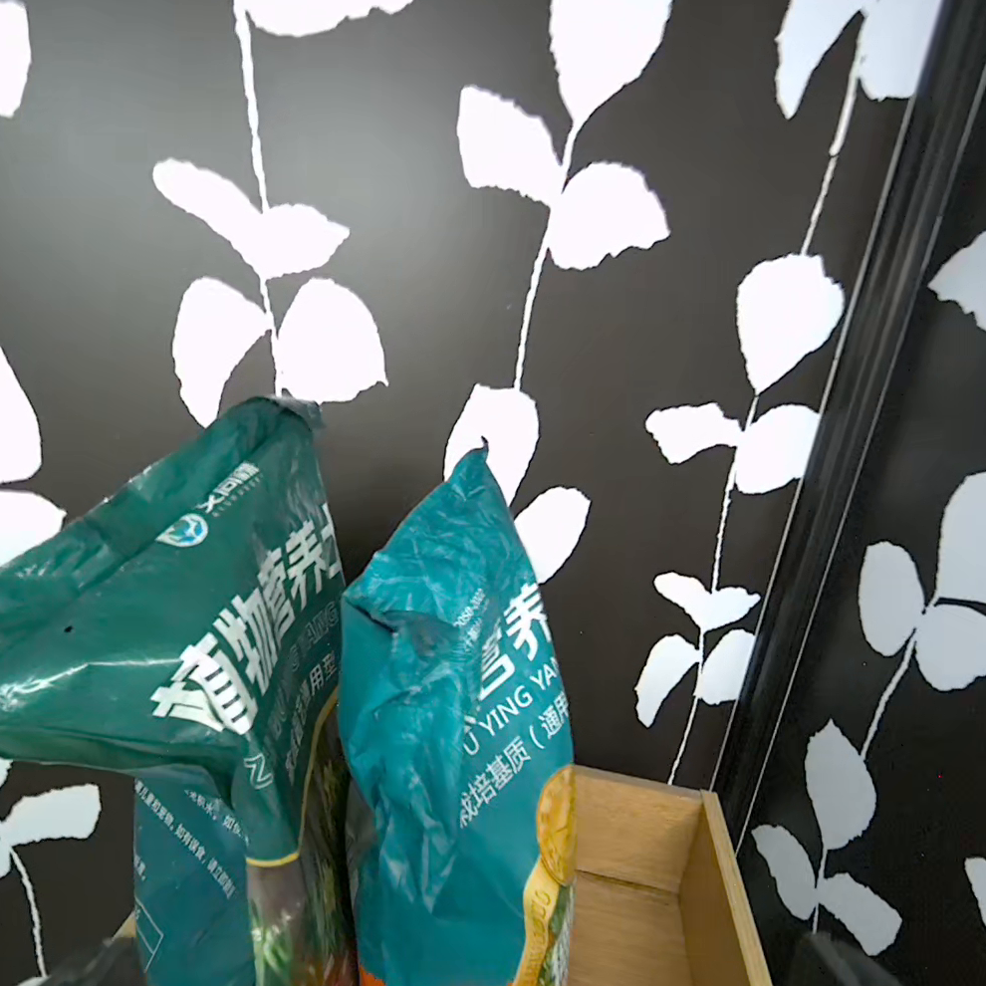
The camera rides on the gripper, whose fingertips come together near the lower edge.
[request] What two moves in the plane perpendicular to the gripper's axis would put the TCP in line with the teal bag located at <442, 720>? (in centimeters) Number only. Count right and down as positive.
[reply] -0.7, 6.2
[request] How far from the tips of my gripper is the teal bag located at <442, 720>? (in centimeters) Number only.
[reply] 15.1
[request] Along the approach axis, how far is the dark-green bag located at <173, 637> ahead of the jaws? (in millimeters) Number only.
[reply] 119
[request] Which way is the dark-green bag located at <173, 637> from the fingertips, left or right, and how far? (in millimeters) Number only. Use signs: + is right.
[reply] -91
